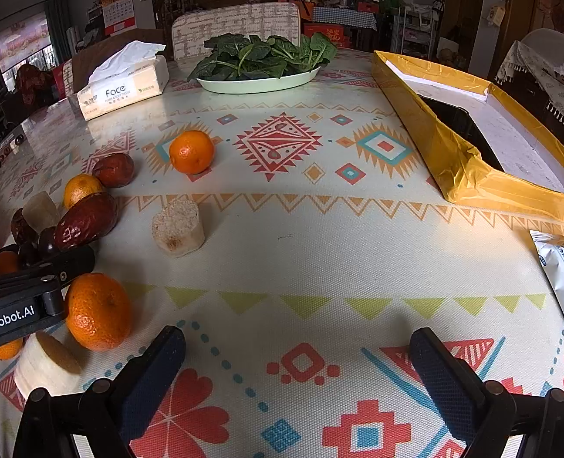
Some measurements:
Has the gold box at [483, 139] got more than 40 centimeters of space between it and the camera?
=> Nope.
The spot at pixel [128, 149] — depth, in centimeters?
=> 23.5
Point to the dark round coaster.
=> Not in frame.
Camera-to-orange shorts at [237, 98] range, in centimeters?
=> No orange shorts visible.
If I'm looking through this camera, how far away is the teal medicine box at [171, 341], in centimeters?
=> Not in view.
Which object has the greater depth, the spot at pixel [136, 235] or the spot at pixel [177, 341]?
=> spot at pixel [136, 235]
